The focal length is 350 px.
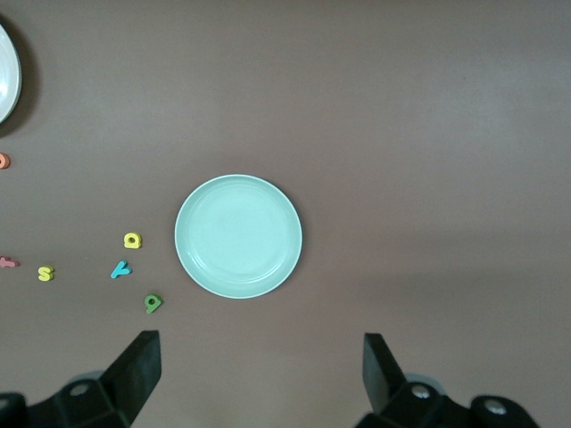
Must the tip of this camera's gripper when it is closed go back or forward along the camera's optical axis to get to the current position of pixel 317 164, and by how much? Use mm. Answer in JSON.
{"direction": "forward", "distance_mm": 376}

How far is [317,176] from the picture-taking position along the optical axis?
543 millimetres

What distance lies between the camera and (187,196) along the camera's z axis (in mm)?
552

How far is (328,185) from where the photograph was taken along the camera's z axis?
54.5cm

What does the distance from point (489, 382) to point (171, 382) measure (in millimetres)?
556

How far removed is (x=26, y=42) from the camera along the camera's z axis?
0.518m

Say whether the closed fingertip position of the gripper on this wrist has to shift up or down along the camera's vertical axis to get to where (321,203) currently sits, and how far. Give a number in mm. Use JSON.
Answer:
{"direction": "up", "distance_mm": 78}

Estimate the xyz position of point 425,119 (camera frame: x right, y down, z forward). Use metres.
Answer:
(0.210, -0.146, 0.526)

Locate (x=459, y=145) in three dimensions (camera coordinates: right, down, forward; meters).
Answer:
(0.265, -0.108, 0.532)

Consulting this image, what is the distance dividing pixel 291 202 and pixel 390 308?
0.242 metres

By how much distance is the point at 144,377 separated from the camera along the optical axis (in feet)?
0.439

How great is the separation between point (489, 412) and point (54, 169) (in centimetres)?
63.7

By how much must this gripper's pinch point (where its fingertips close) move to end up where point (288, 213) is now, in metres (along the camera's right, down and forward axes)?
(0.012, -0.063, 0.375)

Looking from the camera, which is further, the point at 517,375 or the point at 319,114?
the point at 517,375

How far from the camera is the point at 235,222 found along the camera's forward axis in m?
0.553

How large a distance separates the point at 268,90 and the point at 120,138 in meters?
0.242

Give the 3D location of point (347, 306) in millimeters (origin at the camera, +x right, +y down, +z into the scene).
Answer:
(100, 152, 576)

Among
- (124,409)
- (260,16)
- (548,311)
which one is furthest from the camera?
(548,311)

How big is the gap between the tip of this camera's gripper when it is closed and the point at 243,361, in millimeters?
480

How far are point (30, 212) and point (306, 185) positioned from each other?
0.453 meters

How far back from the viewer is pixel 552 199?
543 mm

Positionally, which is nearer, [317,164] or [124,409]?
[124,409]

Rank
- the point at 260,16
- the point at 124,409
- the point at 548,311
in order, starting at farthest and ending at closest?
1. the point at 548,311
2. the point at 260,16
3. the point at 124,409

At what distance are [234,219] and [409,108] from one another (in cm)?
32.2

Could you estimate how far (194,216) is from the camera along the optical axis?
0.547 metres

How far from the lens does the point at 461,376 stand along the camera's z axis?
593 mm

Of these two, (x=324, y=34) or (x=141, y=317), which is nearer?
(x=324, y=34)
